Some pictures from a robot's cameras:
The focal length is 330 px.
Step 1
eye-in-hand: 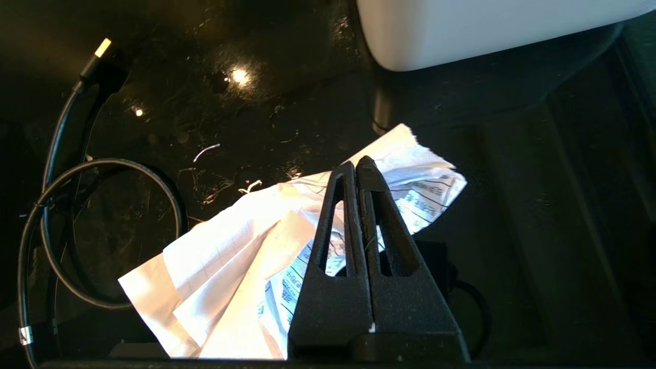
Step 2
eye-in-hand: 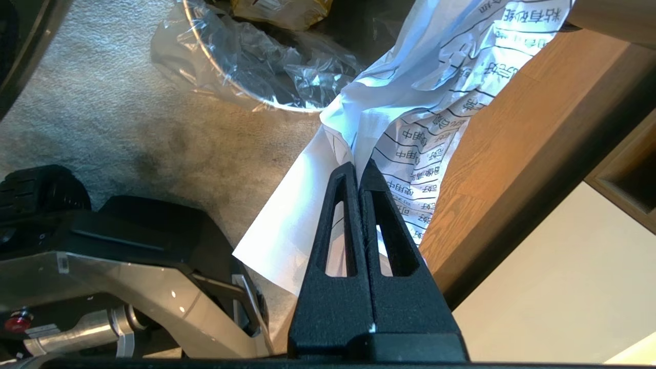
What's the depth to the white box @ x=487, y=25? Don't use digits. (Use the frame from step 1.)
Fourteen centimetres.

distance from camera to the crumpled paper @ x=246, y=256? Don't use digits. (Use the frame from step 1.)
Sixteen centimetres.

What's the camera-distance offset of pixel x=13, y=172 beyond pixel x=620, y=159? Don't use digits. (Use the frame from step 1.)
Seven centimetres.

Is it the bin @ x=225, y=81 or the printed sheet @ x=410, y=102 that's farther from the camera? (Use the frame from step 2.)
The bin.

